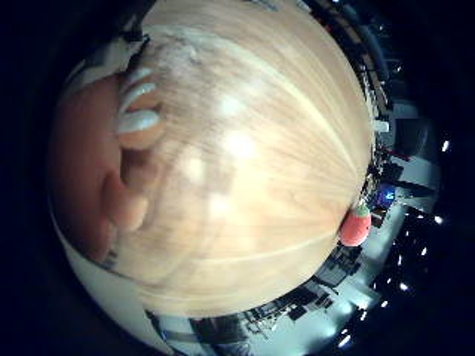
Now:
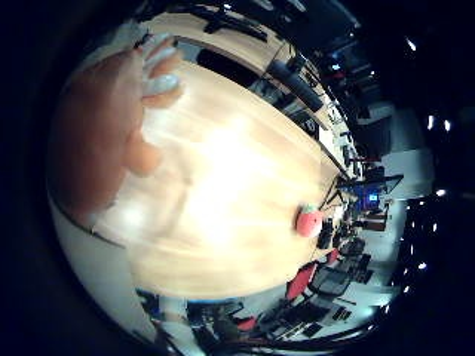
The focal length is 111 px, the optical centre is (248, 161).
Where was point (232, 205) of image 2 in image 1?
[290, 226]
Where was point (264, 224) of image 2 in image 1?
[318, 238]
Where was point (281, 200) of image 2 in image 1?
[343, 200]
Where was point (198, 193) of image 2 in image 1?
[201, 215]
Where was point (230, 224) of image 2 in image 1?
[276, 257]
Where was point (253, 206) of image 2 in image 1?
[318, 218]
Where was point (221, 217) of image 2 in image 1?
[263, 253]
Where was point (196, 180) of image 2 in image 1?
[193, 167]
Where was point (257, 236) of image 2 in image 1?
[304, 256]
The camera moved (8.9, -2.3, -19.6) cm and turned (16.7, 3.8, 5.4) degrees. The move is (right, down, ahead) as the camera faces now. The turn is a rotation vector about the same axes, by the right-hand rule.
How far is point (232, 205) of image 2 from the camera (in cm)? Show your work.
In image 1: (290, 226)
Lens distortion: too large to triangulate
Depth ≈ 28.1 cm
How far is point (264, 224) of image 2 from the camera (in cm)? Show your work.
In image 1: (318, 238)
Lens distortion: too large to triangulate
Depth ≈ 31.8 cm
